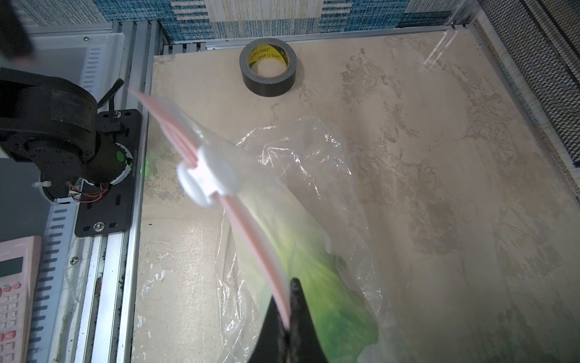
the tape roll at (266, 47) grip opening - 4.1 inches
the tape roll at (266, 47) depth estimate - 15.7 inches
